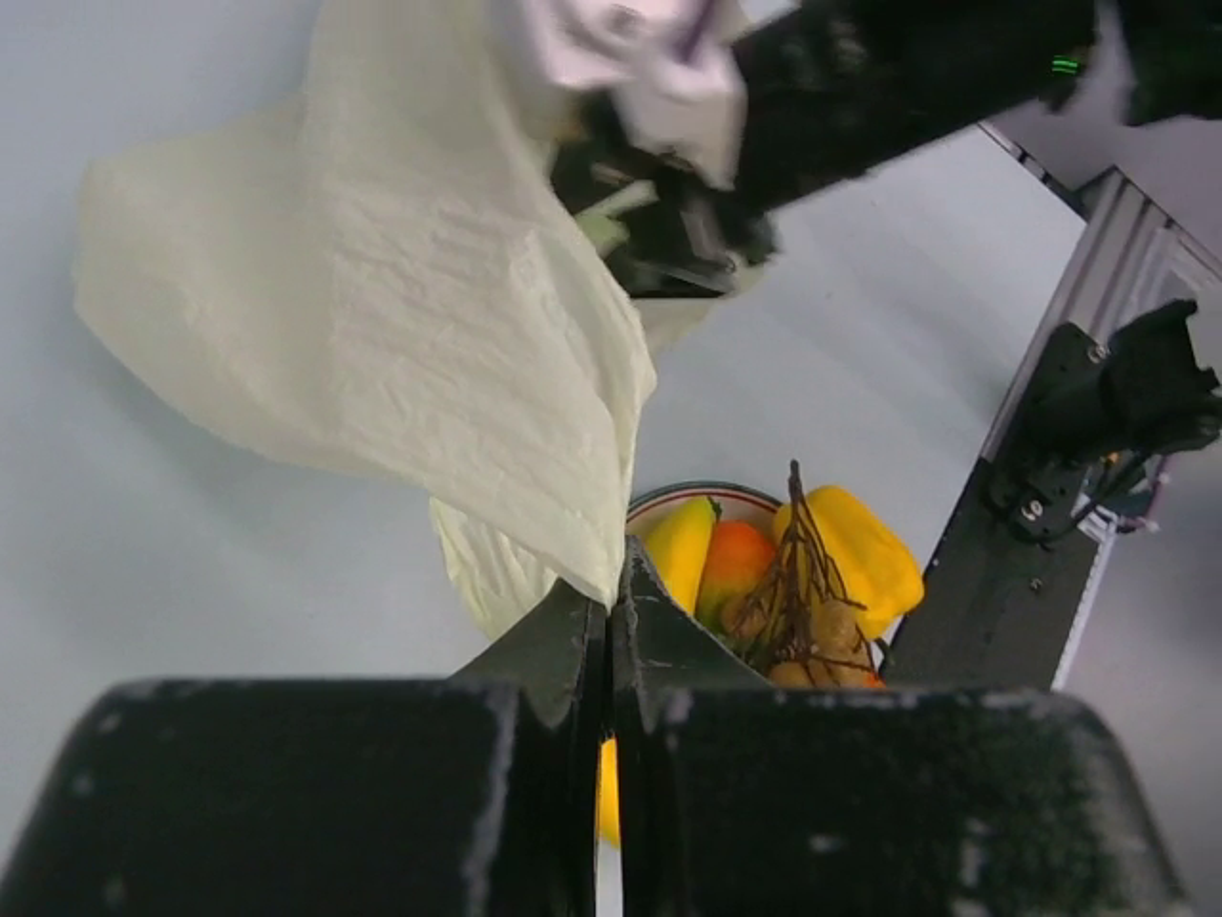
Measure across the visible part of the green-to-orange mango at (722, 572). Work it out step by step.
True span ≈ 2.9 cm
Opposite edges: (704, 563), (752, 587)
Span in pixels = √((752 − 704)² + (587 − 563)²) = 54 px
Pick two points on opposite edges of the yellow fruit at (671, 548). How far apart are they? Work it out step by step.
True span ≈ 3.4 cm
Opposite edges: (643, 542), (704, 557)
Span in pixels = √((704 − 643)² + (557 − 542)²) = 63 px
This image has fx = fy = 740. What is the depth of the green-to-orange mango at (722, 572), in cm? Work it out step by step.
Distance = focal length × true span ÷ span in pixels = 740 × 2.9 ÷ 54 = 39.7 cm
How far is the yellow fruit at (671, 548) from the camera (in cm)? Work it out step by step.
Distance = focal length × true span ÷ span in pixels = 740 × 3.4 ÷ 63 = 39.9 cm
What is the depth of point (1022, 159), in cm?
69.3
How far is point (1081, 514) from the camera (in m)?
0.554
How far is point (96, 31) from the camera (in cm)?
43.6
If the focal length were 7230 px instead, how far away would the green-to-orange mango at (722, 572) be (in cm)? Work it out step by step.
Distance = focal length × true span ÷ span in pixels = 7230 × 2.9 ÷ 54 = 388.3 cm
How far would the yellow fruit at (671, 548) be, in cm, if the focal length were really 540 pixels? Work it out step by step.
Distance = focal length × true span ÷ span in pixels = 540 × 3.4 ÷ 63 = 29.1 cm
